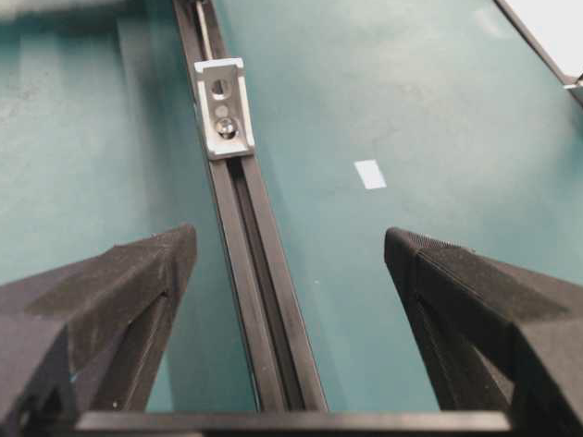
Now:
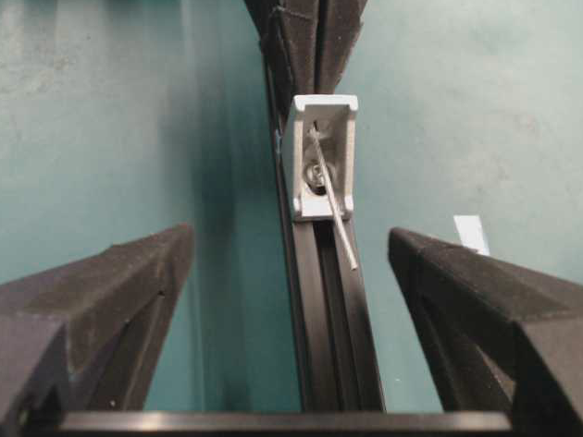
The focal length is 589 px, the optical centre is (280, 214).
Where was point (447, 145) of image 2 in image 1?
[345, 113]
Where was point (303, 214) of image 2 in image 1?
[217, 153]
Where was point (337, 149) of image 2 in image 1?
[237, 102]
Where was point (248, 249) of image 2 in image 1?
[188, 204]
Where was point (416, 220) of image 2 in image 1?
[324, 168]
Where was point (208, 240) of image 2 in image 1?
[155, 202]
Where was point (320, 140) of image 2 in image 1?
[224, 100]
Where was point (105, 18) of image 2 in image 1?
[59, 58]
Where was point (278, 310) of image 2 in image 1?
[215, 244]
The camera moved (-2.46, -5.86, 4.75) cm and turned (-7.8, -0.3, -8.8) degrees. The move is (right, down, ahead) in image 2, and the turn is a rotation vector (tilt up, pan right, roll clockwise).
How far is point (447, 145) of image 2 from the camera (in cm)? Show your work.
Match in image 1: (345, 113)
Lens distortion: small
Corrected for the turn = (345, 113) rotated by (7.8, 0.3, 8.8) degrees = (372, 40)
Parallax in y = 40 - 145 = -105 px
Pixels from centre = 40 - 214 = -174 px
Depth = (focal length × move down - pixels from centre × move ahead) / parallax = (589 × (-5.86) - (-174) × 4.75) / (-105) = (-3451.54 - (-826.5)) / (-105) = -2625.04 / (-105) = 25.0 cm
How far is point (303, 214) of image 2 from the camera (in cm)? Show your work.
Match in image 1: (217, 153)
Lens distortion: small
Corrected for the turn = (217, 153) rotated by (7.8, 0.3, 8.8) degrees = (235, 62)
Parallax in y = 62 - 214 = -152 px
Pixels from centre = 62 - 214 = -152 px
Depth = (focal length × move down - pixels from centre × move ahead) / parallax = (589 × (-5.86) - (-152) × 4.75) / (-152) = (-3451.54 - (-722)) / (-152) = -2729.54 / (-152) = 18.0 cm
